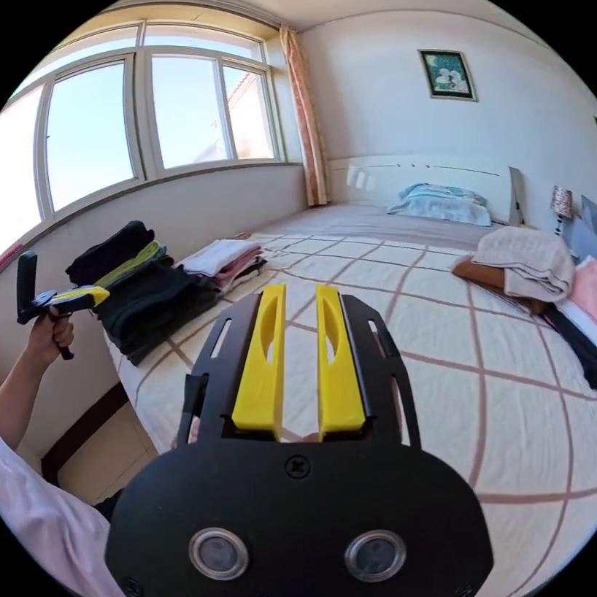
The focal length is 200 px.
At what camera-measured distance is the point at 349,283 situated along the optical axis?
0.533 metres

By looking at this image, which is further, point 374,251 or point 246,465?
point 374,251

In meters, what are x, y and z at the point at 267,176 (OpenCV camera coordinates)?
(-0.264, -1.033, 1.565)

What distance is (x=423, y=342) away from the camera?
310mm

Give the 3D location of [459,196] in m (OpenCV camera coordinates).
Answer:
(1.288, -0.852, 1.232)

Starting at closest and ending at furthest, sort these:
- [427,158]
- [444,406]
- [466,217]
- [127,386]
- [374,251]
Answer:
[444,406], [127,386], [374,251], [466,217], [427,158]

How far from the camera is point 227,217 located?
1.346m

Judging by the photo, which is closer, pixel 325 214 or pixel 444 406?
pixel 444 406

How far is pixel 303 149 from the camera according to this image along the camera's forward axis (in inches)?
67.01

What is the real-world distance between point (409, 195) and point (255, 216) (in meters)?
1.274

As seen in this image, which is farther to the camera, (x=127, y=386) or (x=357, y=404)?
(x=127, y=386)

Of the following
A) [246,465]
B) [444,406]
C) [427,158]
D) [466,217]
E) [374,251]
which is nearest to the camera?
[246,465]

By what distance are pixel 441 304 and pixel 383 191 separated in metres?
1.853

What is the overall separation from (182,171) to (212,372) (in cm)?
161.7

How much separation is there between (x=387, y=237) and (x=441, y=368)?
0.760 meters

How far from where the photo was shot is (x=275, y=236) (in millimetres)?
1134

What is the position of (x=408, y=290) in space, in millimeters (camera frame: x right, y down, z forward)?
(271, -22, 461)

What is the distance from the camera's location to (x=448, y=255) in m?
0.624

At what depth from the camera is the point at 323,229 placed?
3.760ft

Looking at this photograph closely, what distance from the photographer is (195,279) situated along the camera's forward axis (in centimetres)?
52.4

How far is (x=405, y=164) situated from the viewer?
156.5cm

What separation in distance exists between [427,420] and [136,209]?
4.667 feet

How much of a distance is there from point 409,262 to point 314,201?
1.613m
